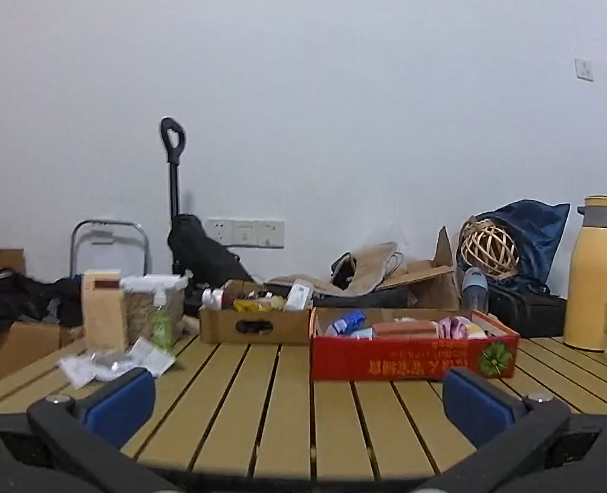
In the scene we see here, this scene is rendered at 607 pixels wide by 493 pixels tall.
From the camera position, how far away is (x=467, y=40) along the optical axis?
1431 millimetres

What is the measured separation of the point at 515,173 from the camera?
144.3cm

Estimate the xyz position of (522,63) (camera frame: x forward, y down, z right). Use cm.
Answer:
(143.0, -68.3, 80.8)

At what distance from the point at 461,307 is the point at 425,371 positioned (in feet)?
1.564

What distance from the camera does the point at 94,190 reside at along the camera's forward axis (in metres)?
1.449

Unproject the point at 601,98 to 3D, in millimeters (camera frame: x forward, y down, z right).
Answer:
(1427, -594, 1171)

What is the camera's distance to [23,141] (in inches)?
56.51

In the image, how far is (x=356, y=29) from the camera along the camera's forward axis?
1433 millimetres

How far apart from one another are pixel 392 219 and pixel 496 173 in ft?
1.350

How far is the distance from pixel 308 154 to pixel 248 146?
0.198 m

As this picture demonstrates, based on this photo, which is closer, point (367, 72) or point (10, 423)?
point (10, 423)

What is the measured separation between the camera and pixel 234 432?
468mm

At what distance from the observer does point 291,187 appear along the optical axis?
4.777 feet

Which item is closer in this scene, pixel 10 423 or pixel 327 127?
pixel 10 423

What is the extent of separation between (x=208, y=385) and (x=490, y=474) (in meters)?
0.604

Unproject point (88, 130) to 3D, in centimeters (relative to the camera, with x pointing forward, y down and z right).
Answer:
(144.0, -41.6, -76.1)

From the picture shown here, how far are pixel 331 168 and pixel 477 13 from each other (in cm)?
82.6

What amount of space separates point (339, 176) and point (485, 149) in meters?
0.522

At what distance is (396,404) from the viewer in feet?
1.834

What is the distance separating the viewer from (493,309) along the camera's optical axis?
3.387ft
